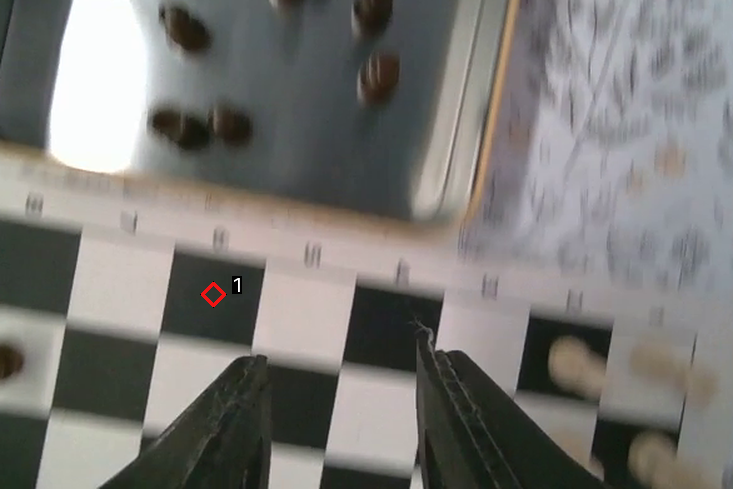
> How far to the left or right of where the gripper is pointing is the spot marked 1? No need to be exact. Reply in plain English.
Laterally, the spot marked 1 lies away from the gripper tips by 6 cm left.
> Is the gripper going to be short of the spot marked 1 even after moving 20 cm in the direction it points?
no
